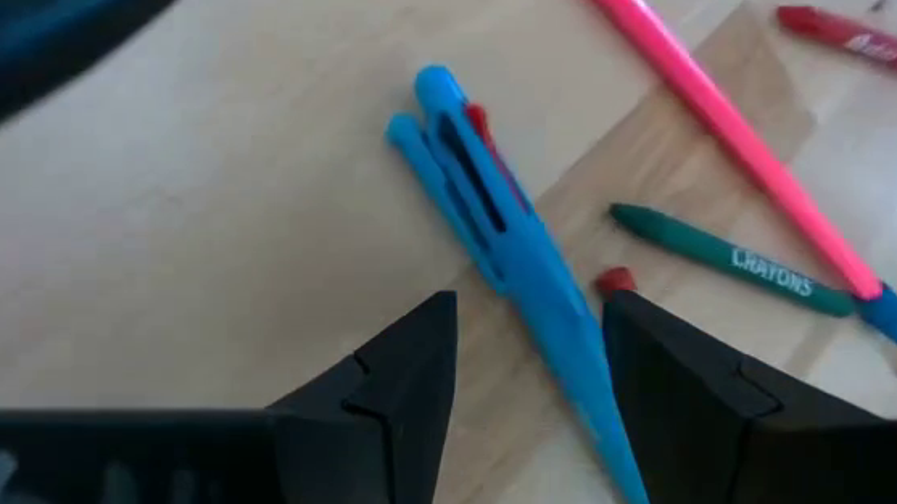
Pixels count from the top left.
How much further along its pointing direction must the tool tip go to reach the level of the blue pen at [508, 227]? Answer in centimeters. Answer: 0.6 centimeters
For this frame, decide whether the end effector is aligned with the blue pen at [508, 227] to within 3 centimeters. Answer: Yes
